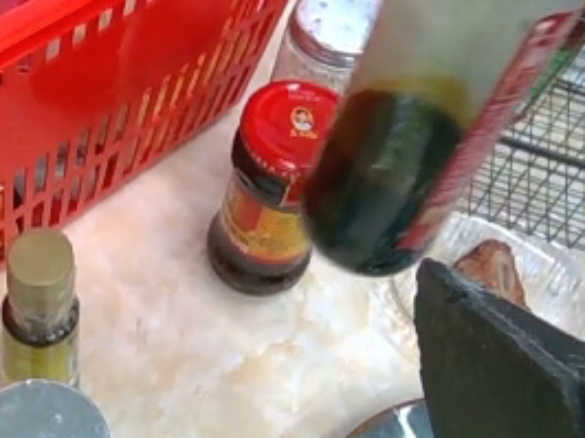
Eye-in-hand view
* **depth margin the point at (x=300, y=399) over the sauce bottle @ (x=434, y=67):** 8 in.
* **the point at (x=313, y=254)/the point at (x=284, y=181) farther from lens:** The point at (x=313, y=254).
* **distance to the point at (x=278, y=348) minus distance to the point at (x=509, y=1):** 10 in.
